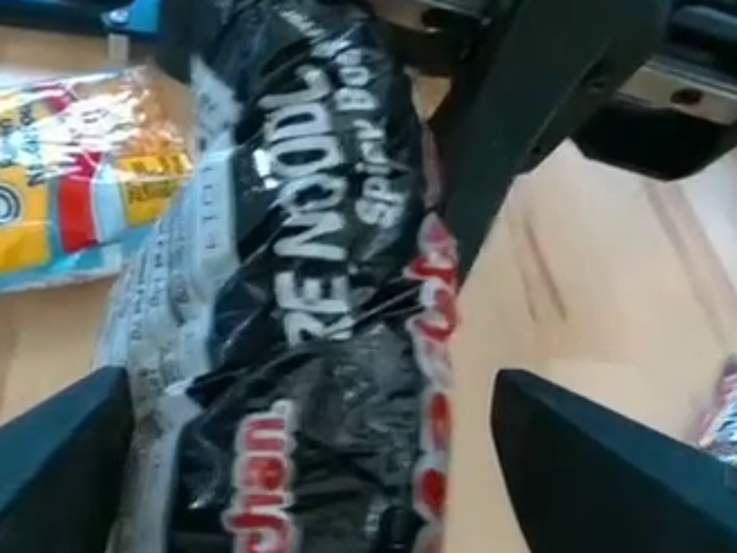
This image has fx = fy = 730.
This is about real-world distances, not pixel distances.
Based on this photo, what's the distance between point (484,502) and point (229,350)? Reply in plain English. roughly 23.5cm
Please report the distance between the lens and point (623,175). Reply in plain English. About 46.2cm from the camera.
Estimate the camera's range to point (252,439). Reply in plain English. It's 8.2cm away.
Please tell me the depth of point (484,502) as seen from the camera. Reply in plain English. It's roughly 30.0cm from the lens.
